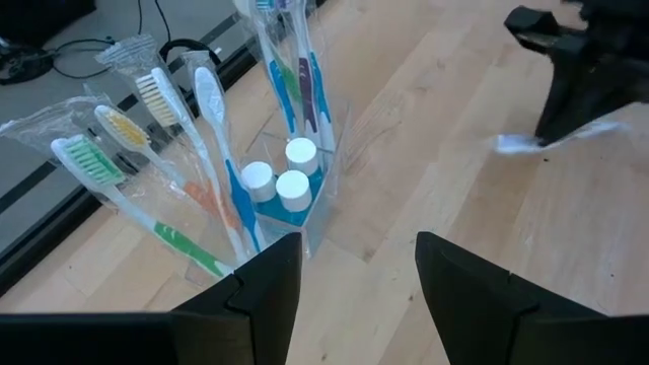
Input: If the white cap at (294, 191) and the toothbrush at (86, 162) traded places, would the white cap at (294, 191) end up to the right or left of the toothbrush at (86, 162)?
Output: Left
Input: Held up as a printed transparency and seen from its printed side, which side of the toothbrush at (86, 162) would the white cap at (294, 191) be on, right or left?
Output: Right
